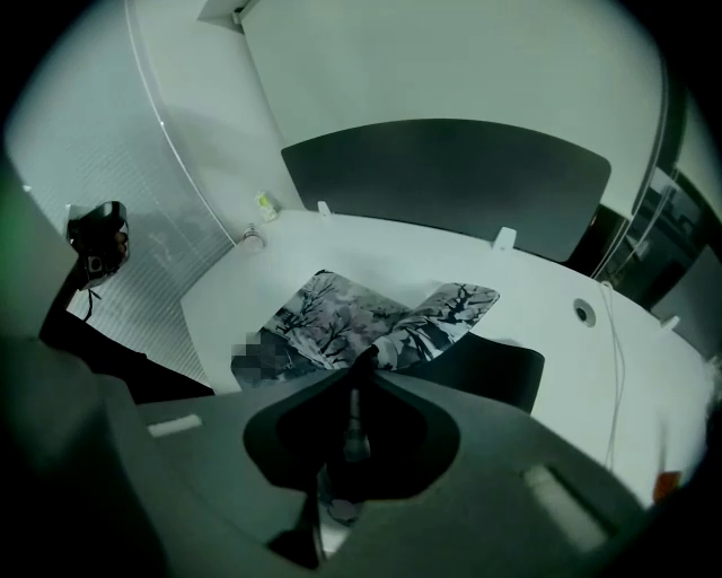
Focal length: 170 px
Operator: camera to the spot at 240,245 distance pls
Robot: about 67.8 cm
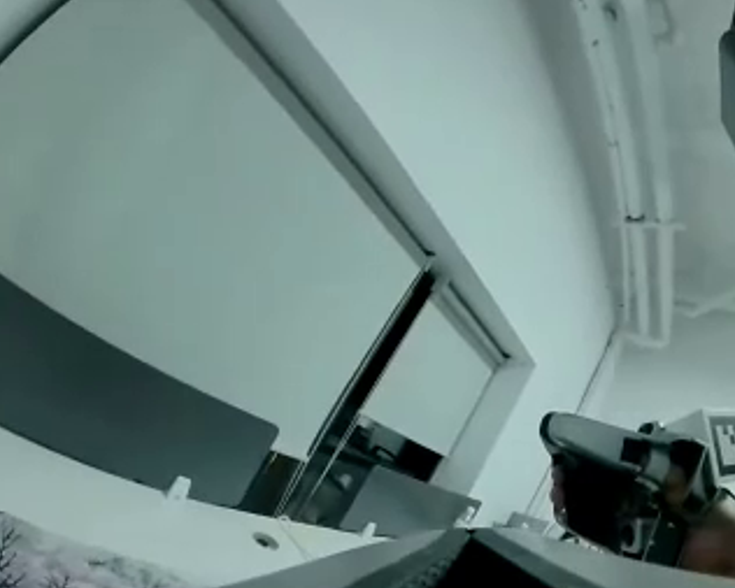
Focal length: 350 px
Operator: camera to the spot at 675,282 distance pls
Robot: about 243.3 cm
